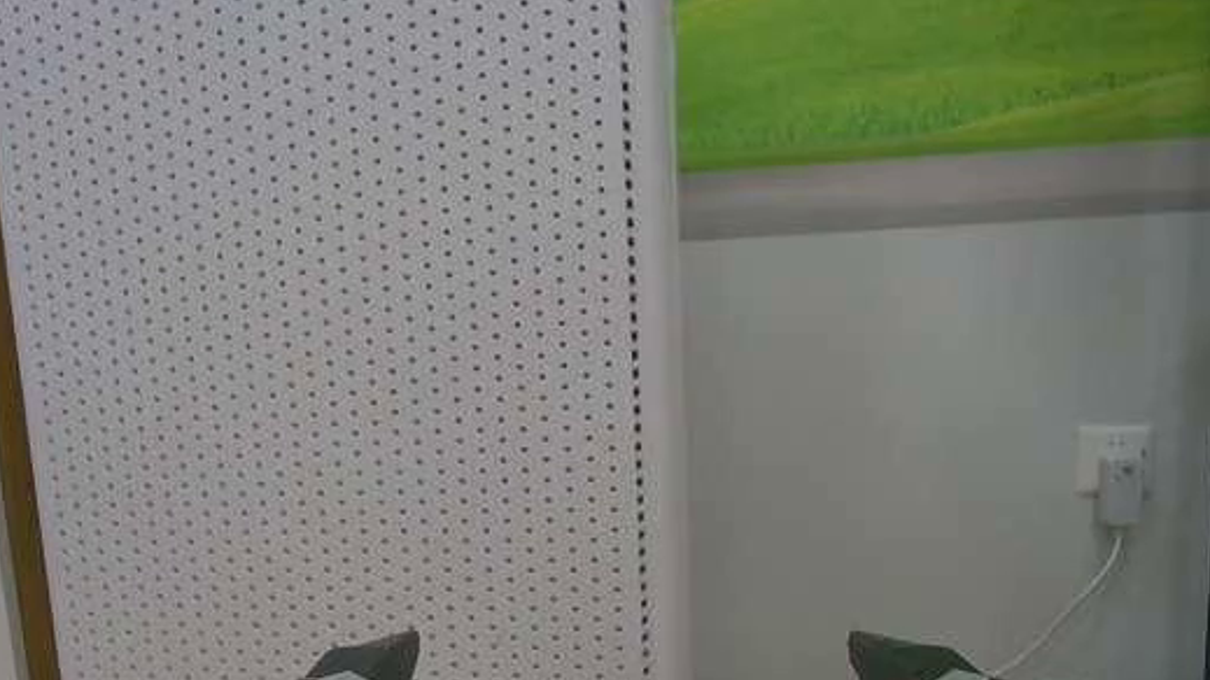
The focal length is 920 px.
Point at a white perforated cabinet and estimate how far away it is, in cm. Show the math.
Position in the image: (306, 334)
Opposite edges: (29, 407), (670, 384)
Size in the image = sqrt((670 - 29)**2 + (407 - 384)**2) = 641 px
True size ~ 53.1 cm
Distance = focal length * true size / size in the image = 920 * 53.1 / 641 = 76.2 cm
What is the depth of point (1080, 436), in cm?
112.6
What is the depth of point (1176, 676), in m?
1.153
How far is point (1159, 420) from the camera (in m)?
1.110
